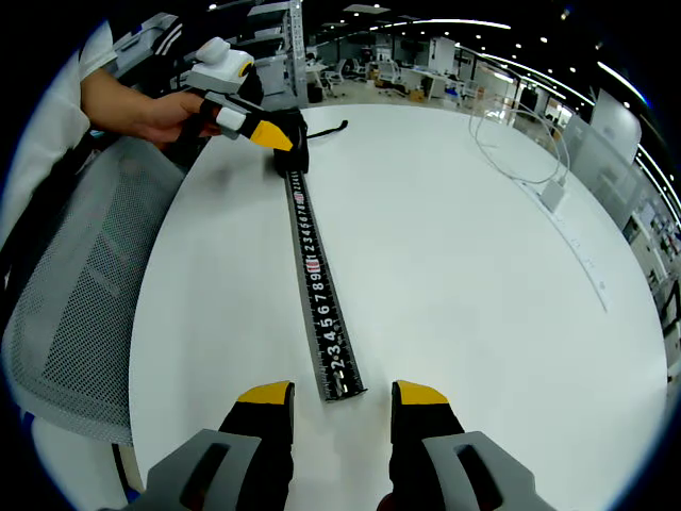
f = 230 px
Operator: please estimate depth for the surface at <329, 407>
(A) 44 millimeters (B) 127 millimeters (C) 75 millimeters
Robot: (B)
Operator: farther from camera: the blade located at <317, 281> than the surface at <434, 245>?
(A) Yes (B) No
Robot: (B)
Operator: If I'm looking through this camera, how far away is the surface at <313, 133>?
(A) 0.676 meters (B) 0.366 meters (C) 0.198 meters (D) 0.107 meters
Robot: (B)
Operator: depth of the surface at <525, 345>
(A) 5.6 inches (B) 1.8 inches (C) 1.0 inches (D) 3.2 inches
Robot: (A)
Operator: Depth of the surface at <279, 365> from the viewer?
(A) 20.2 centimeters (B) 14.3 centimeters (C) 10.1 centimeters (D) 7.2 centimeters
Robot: (B)
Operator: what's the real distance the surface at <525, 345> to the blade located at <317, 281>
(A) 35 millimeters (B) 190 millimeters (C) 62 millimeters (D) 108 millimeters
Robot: (B)
